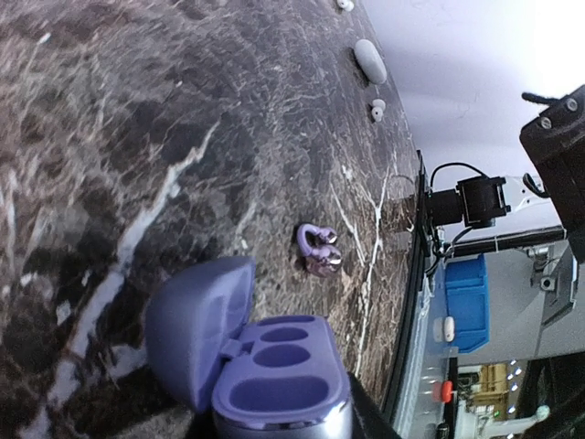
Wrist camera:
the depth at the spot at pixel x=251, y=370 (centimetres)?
6.4 cm
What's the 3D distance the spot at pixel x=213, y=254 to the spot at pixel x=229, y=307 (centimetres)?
3.1 cm
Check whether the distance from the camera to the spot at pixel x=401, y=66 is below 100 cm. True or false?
true
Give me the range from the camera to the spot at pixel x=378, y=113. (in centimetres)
31.9 cm
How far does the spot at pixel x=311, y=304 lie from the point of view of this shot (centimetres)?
15.2 cm
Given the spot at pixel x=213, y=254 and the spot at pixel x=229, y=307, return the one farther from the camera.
the spot at pixel x=213, y=254
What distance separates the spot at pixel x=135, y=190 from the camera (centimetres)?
8.1 cm
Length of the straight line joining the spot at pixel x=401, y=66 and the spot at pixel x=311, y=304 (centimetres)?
63.4 cm
